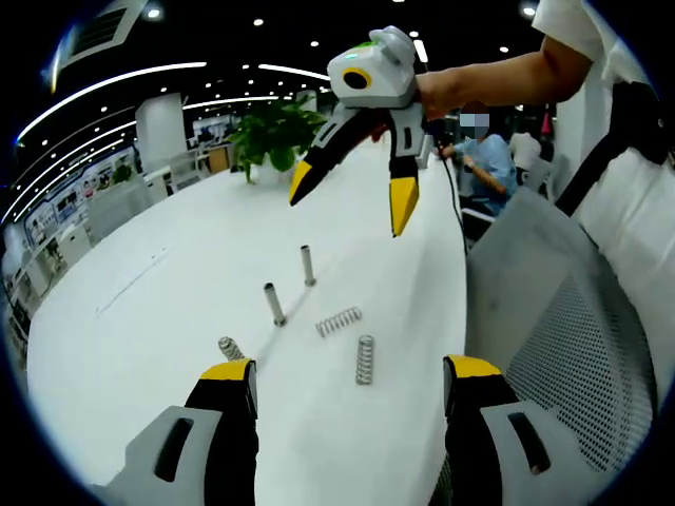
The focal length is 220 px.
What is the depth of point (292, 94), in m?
4.743
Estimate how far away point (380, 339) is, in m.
0.232
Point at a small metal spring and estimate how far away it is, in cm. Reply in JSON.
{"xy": [350, 315], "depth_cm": 25.8}
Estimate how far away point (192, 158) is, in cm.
222.4
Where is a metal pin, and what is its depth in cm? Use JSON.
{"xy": [280, 320], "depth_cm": 24.6}
